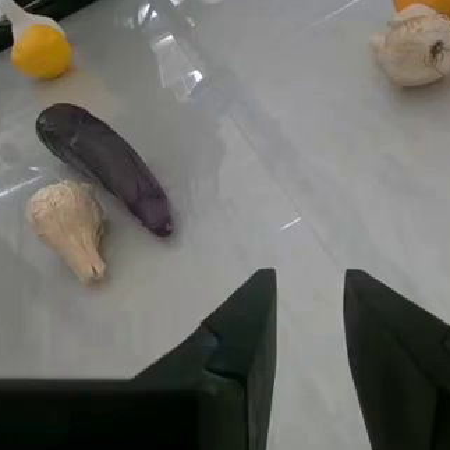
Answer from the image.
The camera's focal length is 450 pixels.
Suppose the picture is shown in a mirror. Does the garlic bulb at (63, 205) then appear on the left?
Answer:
no
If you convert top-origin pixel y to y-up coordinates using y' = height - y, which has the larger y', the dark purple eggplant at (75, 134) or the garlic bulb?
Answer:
the dark purple eggplant
